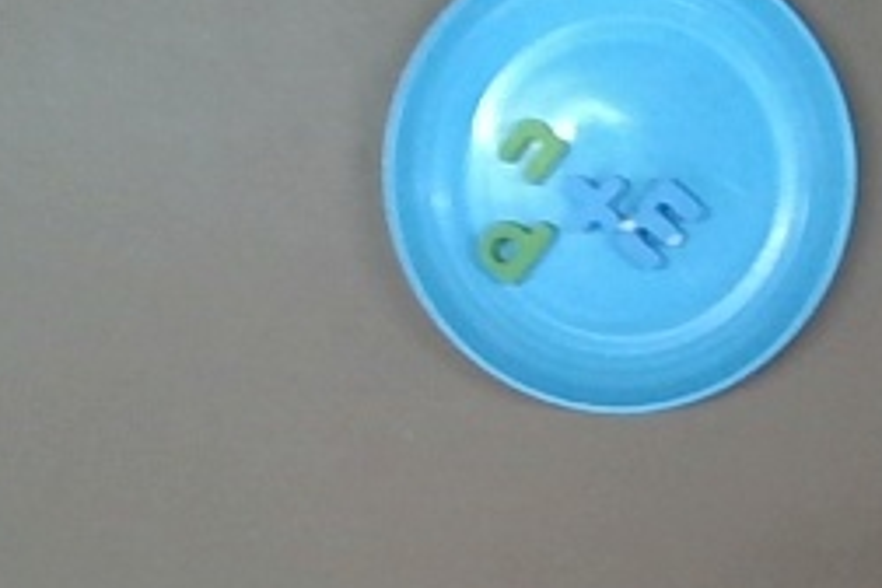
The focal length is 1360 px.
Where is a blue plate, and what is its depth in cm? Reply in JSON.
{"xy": [740, 29], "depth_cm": 57.2}
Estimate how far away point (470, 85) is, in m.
0.583
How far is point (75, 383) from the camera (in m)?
0.625
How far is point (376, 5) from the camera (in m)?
0.585
